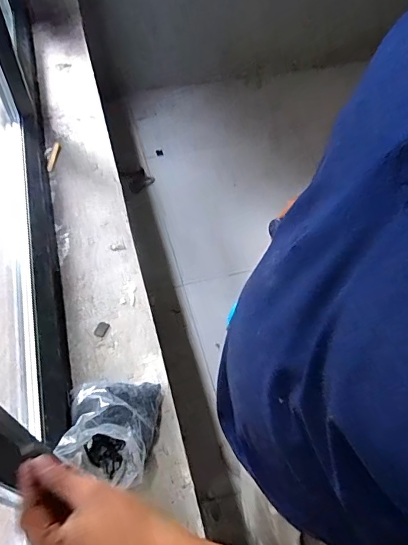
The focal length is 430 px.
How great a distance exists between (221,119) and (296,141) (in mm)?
416

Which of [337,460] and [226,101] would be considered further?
[226,101]

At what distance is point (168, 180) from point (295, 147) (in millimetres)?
699

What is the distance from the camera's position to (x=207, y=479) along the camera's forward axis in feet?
4.379

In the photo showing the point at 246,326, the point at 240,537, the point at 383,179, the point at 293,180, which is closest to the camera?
the point at 383,179

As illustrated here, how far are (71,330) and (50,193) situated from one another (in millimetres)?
411

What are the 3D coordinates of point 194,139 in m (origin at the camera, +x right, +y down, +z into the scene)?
(-0.053, -0.684, 2.261)

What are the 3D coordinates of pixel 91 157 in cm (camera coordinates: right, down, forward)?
(-31.6, -32.2, 121.5)

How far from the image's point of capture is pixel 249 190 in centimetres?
227.8

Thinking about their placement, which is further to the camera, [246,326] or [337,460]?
[246,326]

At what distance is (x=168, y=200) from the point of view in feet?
7.129

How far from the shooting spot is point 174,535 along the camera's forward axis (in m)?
0.344

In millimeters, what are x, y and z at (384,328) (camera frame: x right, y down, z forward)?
(89, 28, 215)

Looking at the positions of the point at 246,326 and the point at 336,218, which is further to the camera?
the point at 246,326

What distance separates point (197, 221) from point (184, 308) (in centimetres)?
65.7

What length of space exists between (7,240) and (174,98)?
117.4cm

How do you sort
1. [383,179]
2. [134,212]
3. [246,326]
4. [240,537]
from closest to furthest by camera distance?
[383,179] → [246,326] → [240,537] → [134,212]

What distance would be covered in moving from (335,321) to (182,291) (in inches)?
57.42

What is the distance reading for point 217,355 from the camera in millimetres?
1568

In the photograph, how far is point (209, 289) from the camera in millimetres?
1725

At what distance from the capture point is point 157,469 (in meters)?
0.733

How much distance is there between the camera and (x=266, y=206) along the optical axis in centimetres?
228.3

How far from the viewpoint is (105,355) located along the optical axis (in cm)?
87.4
